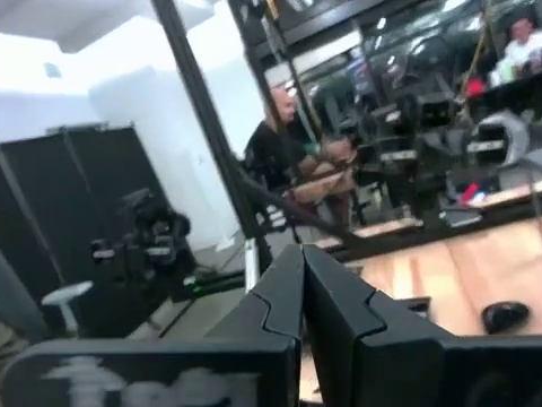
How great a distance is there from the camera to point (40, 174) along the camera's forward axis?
2948mm

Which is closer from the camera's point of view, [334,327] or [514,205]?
[334,327]

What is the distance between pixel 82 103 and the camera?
395.9 cm

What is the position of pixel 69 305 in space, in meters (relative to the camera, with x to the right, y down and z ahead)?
(-1.108, 0.562, 2.016)

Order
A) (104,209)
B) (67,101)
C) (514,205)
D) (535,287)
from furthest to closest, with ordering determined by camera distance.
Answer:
(67,101), (104,209), (514,205), (535,287)

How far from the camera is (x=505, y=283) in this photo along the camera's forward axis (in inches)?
19.35

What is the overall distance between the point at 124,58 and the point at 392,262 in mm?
4045

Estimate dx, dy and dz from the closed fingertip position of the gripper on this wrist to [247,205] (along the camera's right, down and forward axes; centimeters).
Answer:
(-6.2, -1.5, 69.5)

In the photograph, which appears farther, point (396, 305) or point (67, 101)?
point (67, 101)

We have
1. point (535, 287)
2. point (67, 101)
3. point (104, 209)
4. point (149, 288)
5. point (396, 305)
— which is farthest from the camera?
point (67, 101)

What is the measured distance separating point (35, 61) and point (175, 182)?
1.81 m

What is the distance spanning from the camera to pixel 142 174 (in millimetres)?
3919

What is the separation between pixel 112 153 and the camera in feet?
12.01

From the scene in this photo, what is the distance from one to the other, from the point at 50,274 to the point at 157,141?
5.975 feet

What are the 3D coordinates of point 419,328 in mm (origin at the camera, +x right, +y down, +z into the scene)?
(24, 20, 60)

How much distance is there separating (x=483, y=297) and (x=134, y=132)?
13.425 feet

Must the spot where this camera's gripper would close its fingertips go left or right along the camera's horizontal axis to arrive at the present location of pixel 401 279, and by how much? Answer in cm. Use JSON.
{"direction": "right", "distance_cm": 20.6}

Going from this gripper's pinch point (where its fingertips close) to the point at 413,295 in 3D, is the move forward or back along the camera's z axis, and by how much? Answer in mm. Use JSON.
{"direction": "forward", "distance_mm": 441}

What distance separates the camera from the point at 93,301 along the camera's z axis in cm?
312.2

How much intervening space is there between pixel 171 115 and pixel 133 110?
41.1 cm

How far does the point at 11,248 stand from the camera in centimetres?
258.3

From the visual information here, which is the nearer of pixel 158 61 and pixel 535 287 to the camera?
pixel 535 287

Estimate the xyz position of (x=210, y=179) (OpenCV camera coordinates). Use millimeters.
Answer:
(-672, -271, 4112)

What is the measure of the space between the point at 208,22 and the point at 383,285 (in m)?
3.81

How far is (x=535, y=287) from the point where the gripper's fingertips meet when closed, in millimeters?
484

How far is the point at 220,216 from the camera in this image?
4.19m

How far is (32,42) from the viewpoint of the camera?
370.1 cm
